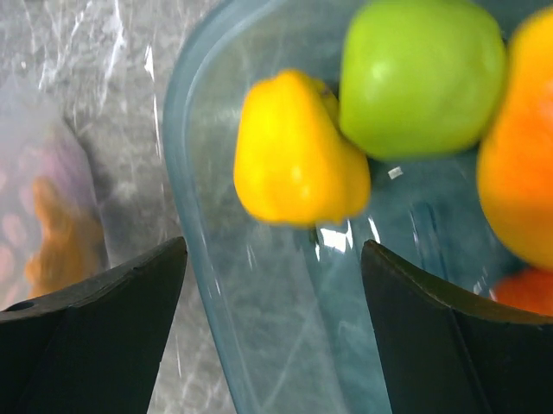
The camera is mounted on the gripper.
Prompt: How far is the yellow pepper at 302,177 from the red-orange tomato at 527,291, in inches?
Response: 5.0 in

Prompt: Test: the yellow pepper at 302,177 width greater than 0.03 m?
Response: Yes

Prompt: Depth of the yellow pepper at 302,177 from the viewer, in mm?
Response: 171 mm

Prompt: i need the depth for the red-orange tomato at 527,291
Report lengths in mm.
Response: 169 mm

